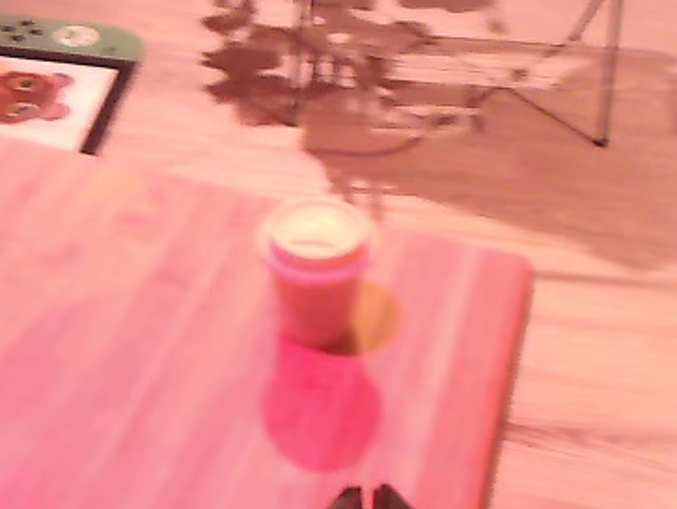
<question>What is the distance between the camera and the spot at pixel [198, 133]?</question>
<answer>Approximately 160 cm</answer>
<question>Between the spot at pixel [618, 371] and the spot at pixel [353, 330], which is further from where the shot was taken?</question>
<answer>The spot at pixel [618, 371]</answer>
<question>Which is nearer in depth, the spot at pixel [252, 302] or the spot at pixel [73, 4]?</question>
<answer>The spot at pixel [252, 302]</answer>
